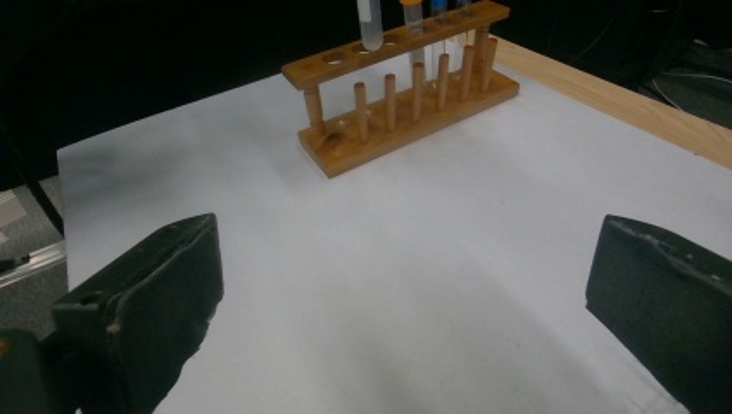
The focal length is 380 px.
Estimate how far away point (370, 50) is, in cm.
32.6
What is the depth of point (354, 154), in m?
0.34
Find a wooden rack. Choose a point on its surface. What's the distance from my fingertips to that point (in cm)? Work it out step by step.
Where the fingertips would meet: at (395, 235), depth: about 11.2 cm
Wooden rack: at (346, 140), depth: about 35.8 cm
Forward = object depth - fingertip depth = 35.8 - 11.2 = 24.6 cm
Right of the fingertips: about -2.7 cm
Down from the fingertips: about -7.2 cm
Distance = sqrt(forward^2 + right^2 + down^2) = sqrt(24.6^2 + (-2.7)^2 + (-7.2)^2) = 25.8 cm
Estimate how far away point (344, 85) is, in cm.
46.1
